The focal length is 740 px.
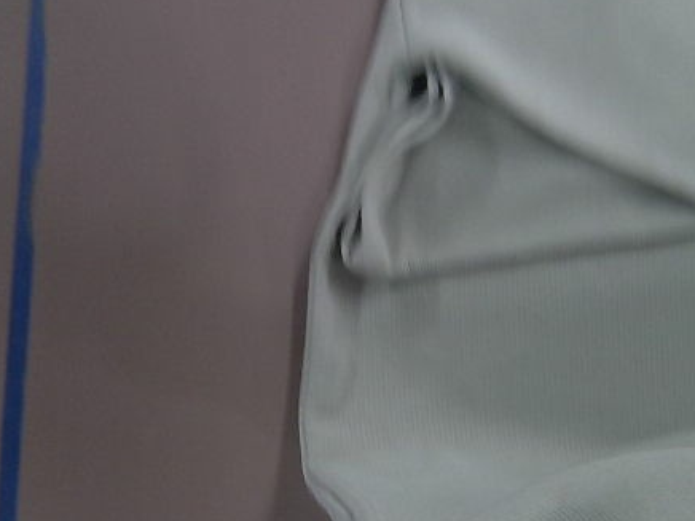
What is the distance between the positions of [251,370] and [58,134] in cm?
14.9

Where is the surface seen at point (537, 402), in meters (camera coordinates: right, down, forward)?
(0.089, 0.066, 0.346)

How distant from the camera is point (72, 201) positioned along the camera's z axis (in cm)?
36.0

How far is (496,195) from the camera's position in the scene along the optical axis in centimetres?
35.7

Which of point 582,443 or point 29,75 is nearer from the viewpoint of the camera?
point 582,443

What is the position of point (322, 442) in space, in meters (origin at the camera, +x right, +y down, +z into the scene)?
(-0.011, 0.083, 0.338)

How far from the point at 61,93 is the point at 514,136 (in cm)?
22.2

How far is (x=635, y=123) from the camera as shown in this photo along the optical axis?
36.0cm

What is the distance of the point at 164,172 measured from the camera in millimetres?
361

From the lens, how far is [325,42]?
0.365 metres

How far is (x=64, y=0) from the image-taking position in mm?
368

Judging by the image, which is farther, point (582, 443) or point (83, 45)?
point (83, 45)

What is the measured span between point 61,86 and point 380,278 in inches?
7.19

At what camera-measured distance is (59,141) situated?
1.189 ft

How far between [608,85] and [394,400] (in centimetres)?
18.3

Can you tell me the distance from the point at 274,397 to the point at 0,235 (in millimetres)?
155

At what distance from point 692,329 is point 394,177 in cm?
15.7

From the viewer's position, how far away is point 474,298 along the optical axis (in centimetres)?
35.3

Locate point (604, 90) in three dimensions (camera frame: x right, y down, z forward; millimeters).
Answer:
(124, -82, 362)

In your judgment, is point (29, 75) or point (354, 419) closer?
point (354, 419)

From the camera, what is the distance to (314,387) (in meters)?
0.346
